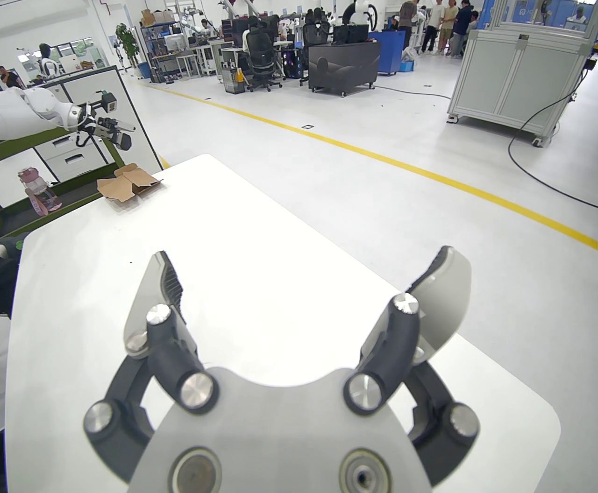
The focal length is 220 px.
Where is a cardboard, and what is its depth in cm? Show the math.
Location: (131, 180)
Opposite edges: (103, 195), (145, 172)
Span in the image = sqrt((145 - 103)^2 + (195 - 172)^2) = 48 px
Actual span: about 12.9 cm
Depth = focal length * actual span / span in the image = 220 * 12.9 / 48 = 59.1 cm
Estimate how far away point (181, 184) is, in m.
0.643
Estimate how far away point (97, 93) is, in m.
1.140
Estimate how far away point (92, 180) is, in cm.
97.3
